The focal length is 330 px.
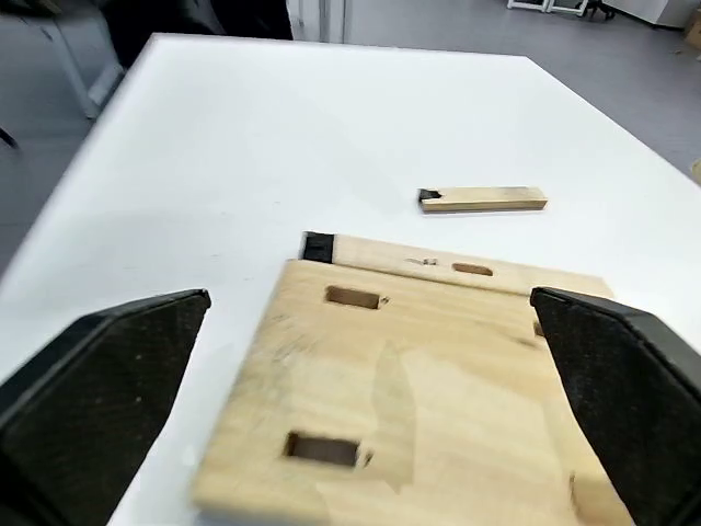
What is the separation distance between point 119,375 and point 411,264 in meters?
0.205

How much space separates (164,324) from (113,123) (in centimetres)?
43.6

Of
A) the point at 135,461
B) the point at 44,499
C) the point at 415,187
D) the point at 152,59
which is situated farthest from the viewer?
the point at 152,59

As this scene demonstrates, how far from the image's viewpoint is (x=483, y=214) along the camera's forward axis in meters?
0.339

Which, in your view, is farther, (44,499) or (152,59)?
(152,59)

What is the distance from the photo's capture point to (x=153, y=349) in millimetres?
75

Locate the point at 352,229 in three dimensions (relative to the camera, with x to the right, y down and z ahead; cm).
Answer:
(-1.0, -4.6, 30.6)

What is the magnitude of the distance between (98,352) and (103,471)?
22 mm

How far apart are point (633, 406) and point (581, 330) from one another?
0.019 metres

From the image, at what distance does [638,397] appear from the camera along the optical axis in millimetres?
61

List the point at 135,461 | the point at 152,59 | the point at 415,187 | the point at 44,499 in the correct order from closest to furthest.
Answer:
the point at 44,499 < the point at 135,461 < the point at 415,187 < the point at 152,59

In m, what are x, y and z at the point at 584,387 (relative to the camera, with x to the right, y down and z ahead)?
(0.051, 0.025, 0.077)

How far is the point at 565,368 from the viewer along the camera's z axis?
84 millimetres

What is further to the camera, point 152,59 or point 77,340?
point 152,59

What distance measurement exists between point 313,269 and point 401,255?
6.9 centimetres

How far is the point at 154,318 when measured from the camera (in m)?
0.076

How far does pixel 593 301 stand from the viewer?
0.251ft

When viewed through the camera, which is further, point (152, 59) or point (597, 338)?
point (152, 59)

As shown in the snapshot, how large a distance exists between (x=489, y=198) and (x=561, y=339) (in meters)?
0.277

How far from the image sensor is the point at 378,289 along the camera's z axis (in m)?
0.226

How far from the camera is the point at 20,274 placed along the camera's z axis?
0.784 feet

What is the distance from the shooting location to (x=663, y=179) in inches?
16.67

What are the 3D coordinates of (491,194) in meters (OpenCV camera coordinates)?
(0.131, -0.087, 0.340)
